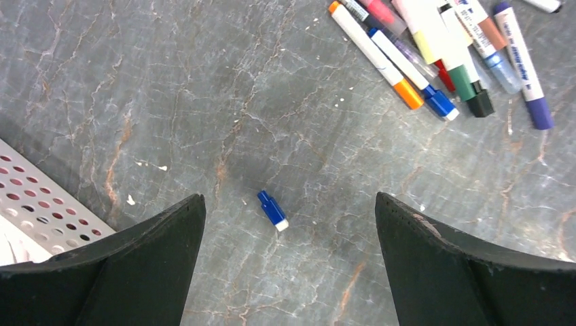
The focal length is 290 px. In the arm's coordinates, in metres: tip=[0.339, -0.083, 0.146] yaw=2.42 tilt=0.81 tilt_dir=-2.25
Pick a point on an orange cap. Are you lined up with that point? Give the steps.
Orange cap: at (403, 87)
Going straight down, the gripper lands at: (296, 173)
Gap right in the image ≈ 0.099 m
Gap up in the image ≈ 0.079 m
Image right, in the arm's axes = (cos(yaw), sin(yaw)) = (cos(2.42), sin(2.42)) = (-0.751, 0.661)
Image up, in the arm's axes = (-sin(yaw), cos(yaw)) = (-0.661, -0.751)
Move = gap right × image right + gap up × image up = 0.099 × (-0.751, 0.661) + 0.079 × (-0.661, -0.751) = (-0.127, 0.006) m
Target = tip + move = (0.339, -0.083) + (-0.127, 0.006) = (0.212, -0.077) m
Length of the move = √((-0.127)² + 0.006²) = 0.127 m
Lined up (within 0.02 m)? 0.127 ≥ 0.02, so no
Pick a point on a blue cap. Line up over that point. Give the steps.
Blue cap: at (437, 100)
Going straight down, the gripper lands at: (296, 173)
Gap right in the image ≈ 0.128 m
Gap up in the image ≈ 0.068 m
Image right, in the arm's axes = (cos(yaw), sin(yaw)) = (cos(2.42), sin(2.42)) = (-0.751, 0.661)
Image up, in the arm's axes = (-sin(yaw), cos(yaw)) = (-0.661, -0.751)
Move = gap right × image right + gap up × image up = 0.128 × (-0.751, 0.661) + 0.068 × (-0.661, -0.751) = (-0.141, 0.034) m
Target = tip + move = (0.339, -0.083) + (-0.141, 0.034) = (0.198, -0.049) m
Length of the move = √((-0.141)² + 0.034²) = 0.145 m
Already lined up (within 0.02 m)? 0.145 ≥ 0.02, so no
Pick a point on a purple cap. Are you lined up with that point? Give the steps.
Purple cap: at (538, 110)
Going straight down, the gripper lands at: (296, 173)
Gap right in the image ≈ 0.225 m
Gap up in the image ≈ 0.058 m
Image right, in the arm's axes = (cos(yaw), sin(yaw)) = (cos(2.42), sin(2.42)) = (-0.751, 0.661)
Image up, in the arm's axes = (-sin(yaw), cos(yaw)) = (-0.661, -0.751)
Move = gap right × image right + gap up × image up = 0.225 × (-0.751, 0.661) + 0.058 × (-0.661, -0.751) = (-0.207, 0.105) m
Target = tip + move = (0.339, -0.083) + (-0.207, 0.105) = (0.132, 0.022) m
Length of the move = √((-0.207)² + 0.105²) = 0.232 m
Lined up (within 0.02 m)? 0.232 ≥ 0.02, so no
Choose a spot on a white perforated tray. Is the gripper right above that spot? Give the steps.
White perforated tray: at (45, 217)
Going straight down, the gripper lands at: (296, 173)
Gap right in the image ≈ -0.205 m
Gap up in the image ≈ -0.030 m
Image right, in the arm's axes = (cos(yaw), sin(yaw)) = (cos(2.42), sin(2.42)) = (-0.751, 0.661)
Image up, in the arm's axes = (-sin(yaw), cos(yaw)) = (-0.661, -0.751)
Move = gap right × image right + gap up × image up = -0.205 × (-0.751, 0.661) + (-0.030) × (-0.661, -0.751) = (0.174, -0.113) m
Target = tip + move = (0.339, -0.083) + (0.174, -0.113) = (0.513, -0.196) m
Length of the move = √(0.174² + (-0.113)²) = 0.207 m
Lined up (within 0.02 m)? 0.207 ≥ 0.02, so no
